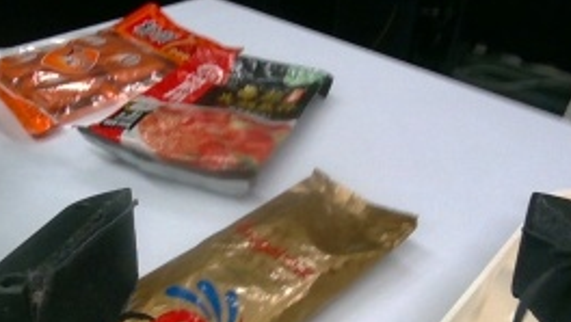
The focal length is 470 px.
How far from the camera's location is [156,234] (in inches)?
12.67

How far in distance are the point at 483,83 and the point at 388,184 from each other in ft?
5.92

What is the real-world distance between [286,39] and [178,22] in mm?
156

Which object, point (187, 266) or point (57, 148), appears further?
point (57, 148)

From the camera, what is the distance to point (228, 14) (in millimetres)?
695

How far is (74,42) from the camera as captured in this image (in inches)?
21.04

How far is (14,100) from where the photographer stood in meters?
0.43

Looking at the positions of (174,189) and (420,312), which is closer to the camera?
(420,312)

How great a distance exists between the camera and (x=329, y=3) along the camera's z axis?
5.627 feet

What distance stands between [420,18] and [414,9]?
11.3 centimetres

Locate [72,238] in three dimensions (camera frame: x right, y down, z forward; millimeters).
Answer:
(-33, 12, 71)

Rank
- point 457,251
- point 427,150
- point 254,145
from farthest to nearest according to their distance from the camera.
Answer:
point 427,150
point 254,145
point 457,251

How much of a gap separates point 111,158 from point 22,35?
3.095ft

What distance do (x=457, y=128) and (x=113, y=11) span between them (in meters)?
1.15

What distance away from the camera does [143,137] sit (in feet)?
1.16

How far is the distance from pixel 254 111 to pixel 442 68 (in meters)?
1.56

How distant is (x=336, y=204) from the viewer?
0.33m

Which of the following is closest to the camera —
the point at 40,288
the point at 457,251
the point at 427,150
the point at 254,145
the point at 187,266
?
the point at 40,288

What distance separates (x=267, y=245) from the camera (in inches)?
11.12

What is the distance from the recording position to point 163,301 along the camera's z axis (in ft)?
0.81

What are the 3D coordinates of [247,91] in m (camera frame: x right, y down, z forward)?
(-0.037, -0.068, 0.469)

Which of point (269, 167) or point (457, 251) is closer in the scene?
point (457, 251)

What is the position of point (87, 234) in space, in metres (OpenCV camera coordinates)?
(-0.032, 0.012, 0.074)
